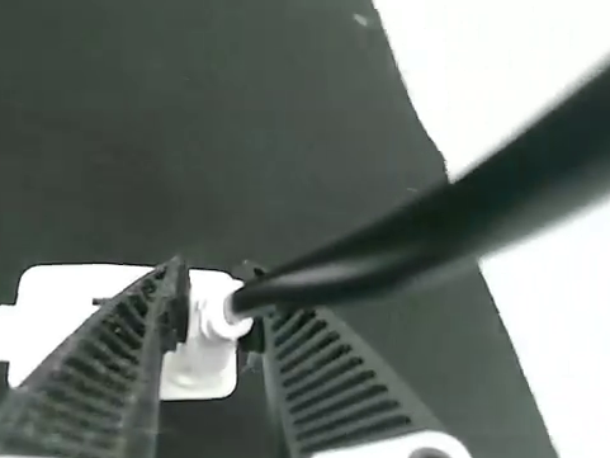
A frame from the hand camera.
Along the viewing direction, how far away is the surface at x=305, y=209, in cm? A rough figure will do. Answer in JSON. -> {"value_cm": 26}
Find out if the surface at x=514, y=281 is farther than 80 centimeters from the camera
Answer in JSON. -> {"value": false}
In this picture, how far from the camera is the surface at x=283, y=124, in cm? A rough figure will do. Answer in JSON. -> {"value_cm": 27}
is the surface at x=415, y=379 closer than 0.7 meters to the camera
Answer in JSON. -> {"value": true}
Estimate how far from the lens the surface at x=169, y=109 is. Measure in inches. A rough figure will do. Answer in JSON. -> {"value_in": 9}
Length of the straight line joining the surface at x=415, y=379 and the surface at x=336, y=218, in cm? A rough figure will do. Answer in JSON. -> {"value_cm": 8}
